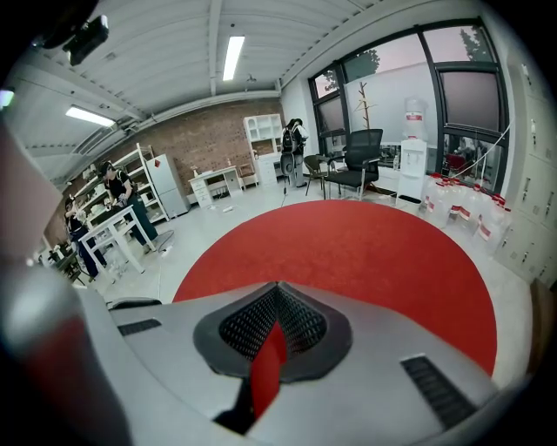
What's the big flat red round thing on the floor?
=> It's a round red rug.
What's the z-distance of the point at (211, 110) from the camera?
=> 255.6cm
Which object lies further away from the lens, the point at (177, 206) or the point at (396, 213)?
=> the point at (177, 206)
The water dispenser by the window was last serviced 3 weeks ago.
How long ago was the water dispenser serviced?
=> The water dispenser was serviced 3 weeks ago.
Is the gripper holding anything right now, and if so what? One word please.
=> Nothing
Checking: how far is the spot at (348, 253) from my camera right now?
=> 18.0cm
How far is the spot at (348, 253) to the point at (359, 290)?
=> 6.2cm
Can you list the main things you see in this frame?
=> I see a red rug, office chairs, a water dispenser, a coat rack, white desks, shelves, a fridge, a brick wall, windows and a couple of people.
